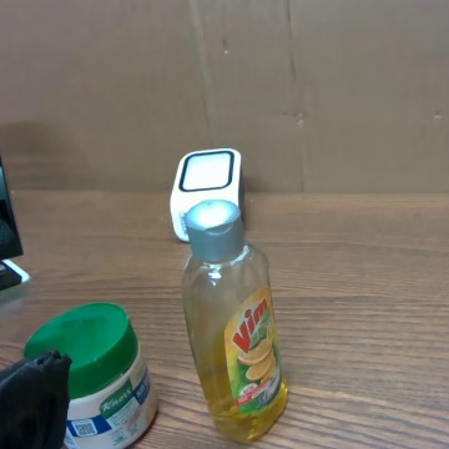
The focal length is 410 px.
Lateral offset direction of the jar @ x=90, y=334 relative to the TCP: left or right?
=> Left
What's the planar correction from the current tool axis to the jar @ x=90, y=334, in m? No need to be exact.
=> 0.12 metres left and 0.10 metres down
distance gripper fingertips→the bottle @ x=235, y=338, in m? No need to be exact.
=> 0.14 metres
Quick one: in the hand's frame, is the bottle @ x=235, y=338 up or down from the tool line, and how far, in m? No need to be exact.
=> 0.09 metres down
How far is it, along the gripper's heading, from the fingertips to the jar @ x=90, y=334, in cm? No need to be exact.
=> 13 centimetres
